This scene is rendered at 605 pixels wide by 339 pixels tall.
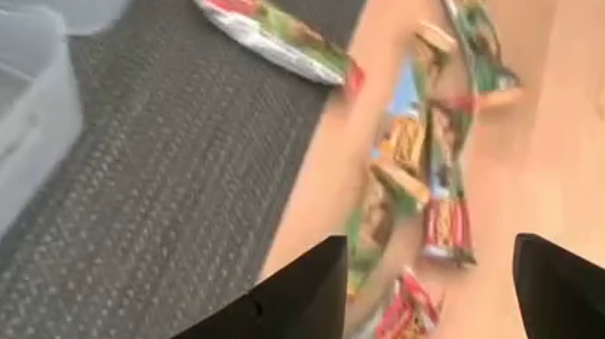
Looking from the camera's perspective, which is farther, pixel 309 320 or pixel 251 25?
pixel 251 25

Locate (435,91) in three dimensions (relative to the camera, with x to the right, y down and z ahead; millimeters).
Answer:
(105, -62, 366)

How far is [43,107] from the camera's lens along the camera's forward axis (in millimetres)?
269

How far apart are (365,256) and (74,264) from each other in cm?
16.6

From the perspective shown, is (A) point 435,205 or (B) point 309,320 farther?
(A) point 435,205

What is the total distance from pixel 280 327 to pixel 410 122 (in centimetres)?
28.6

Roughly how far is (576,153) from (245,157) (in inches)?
10.90

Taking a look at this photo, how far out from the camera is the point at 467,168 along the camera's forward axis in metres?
0.353

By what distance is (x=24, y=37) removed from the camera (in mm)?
290

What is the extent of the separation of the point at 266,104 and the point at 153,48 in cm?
8.0

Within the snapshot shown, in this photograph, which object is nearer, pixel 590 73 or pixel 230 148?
pixel 230 148

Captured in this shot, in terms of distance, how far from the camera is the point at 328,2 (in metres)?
0.373

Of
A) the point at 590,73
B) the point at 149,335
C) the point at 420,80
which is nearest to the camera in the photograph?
the point at 149,335

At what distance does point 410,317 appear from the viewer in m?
0.304

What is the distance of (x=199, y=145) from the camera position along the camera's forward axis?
314mm

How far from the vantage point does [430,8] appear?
1.294ft

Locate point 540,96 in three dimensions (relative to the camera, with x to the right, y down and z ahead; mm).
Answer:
(206, -63, 391)

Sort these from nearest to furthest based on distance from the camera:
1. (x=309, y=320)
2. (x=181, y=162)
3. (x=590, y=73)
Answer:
(x=309, y=320) < (x=181, y=162) < (x=590, y=73)

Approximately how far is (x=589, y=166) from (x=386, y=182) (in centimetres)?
19.5

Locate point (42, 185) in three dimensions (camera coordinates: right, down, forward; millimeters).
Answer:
(-141, 9, 286)

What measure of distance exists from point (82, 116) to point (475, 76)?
0.275 m

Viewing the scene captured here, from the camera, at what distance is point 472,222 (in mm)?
339

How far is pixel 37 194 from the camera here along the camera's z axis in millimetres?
284
